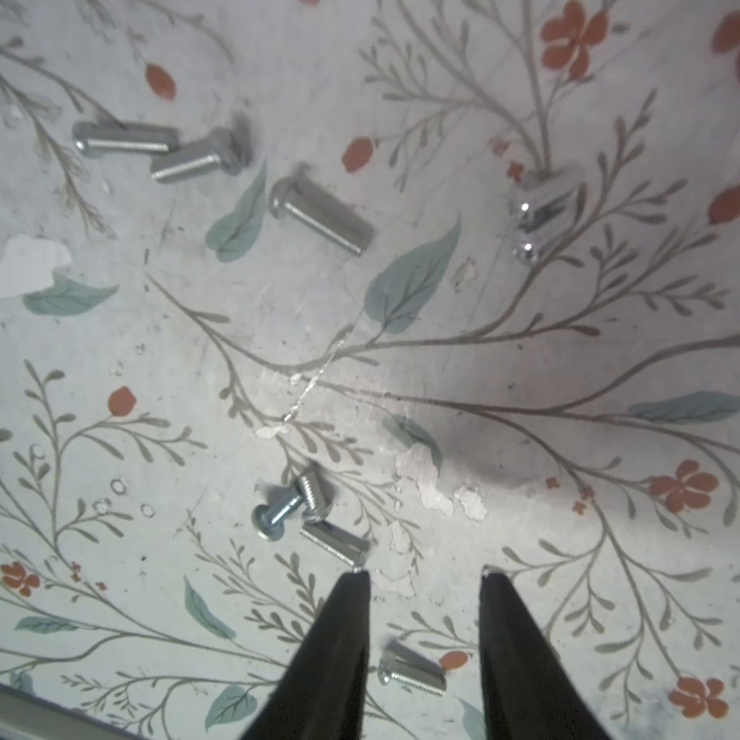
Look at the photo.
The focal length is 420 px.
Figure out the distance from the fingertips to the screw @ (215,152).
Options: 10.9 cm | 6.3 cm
10.9 cm

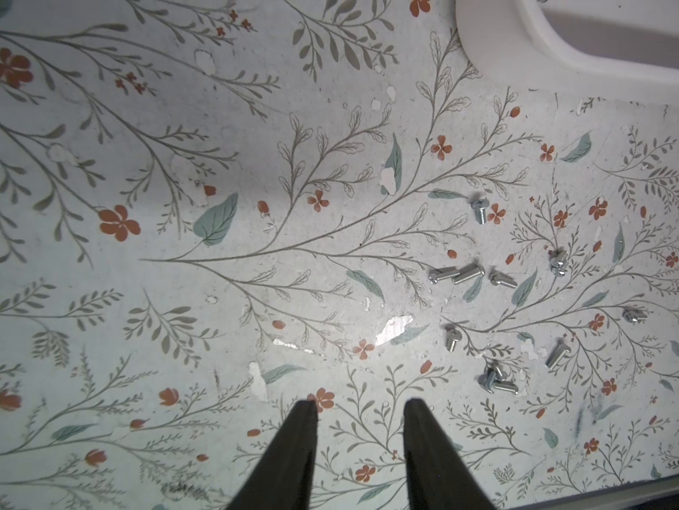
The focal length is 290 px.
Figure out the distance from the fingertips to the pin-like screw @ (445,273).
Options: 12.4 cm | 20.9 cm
12.4 cm

